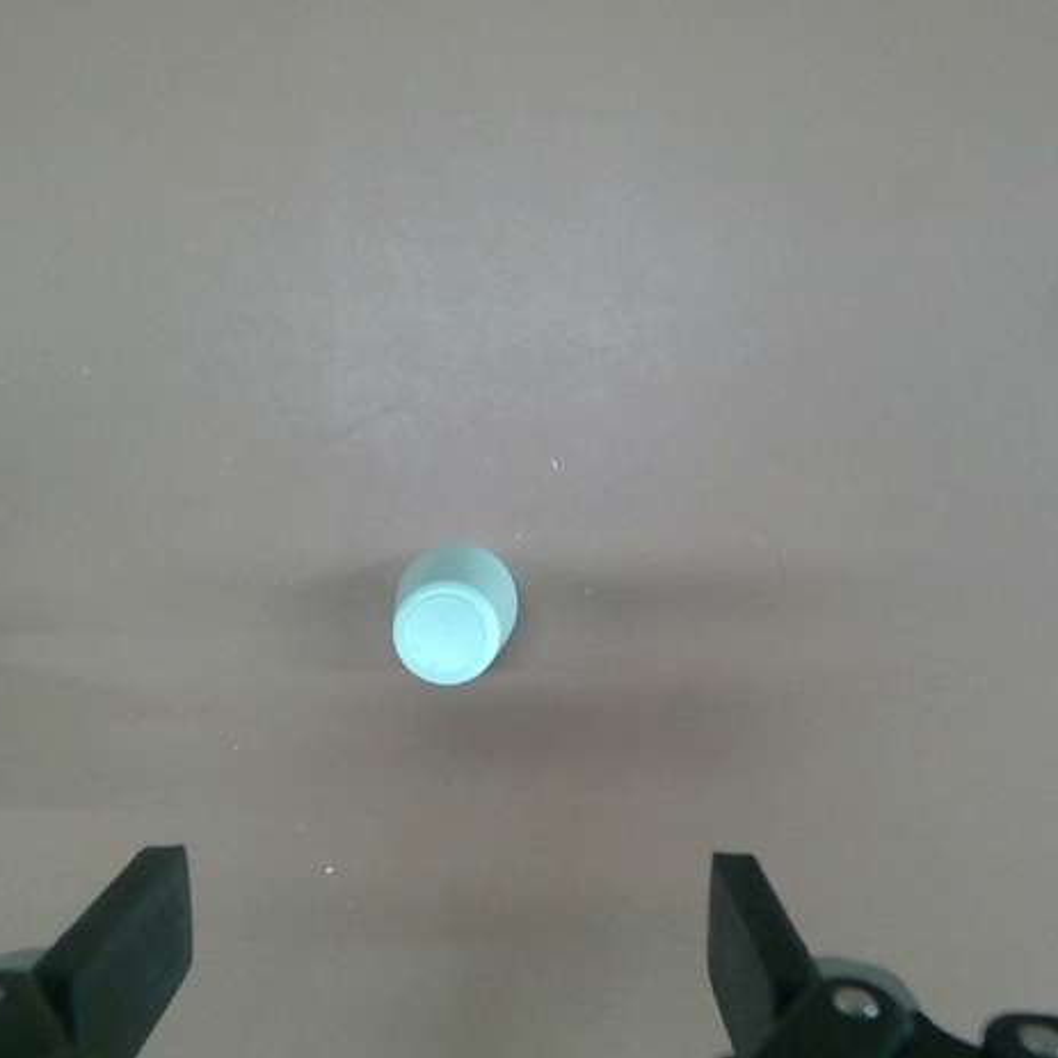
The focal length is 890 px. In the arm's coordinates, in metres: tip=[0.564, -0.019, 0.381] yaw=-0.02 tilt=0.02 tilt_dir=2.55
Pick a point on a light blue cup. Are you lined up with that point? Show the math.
Light blue cup: pixel (458, 592)
Spot straight below the gripper: (500, 595)
Error right in the image ≈ -0.021 m
Error up in the image ≈ 0.007 m
Image right, in the arm's axes = (cos(yaw), sin(yaw)) = (cos(-0.02), sin(-0.02)) = (1.000, -0.020)
Image up, in the arm's axes = (-sin(yaw), cos(yaw)) = (0.020, 1.000)
Move = error right * image right + error up * image up = -0.021 * (1.000, -0.020) + 0.007 * (0.020, 1.000) = (-0.021, 0.007) m
Goal = tip + move = (0.564, -0.019) + (-0.021, 0.007) = (0.543, -0.012) m
Length of the move = sqrt((-0.021)^2 + 0.007^2) = 0.022 m
Lined up (within 0.02 m)? 0.022 >= 0.02, so no
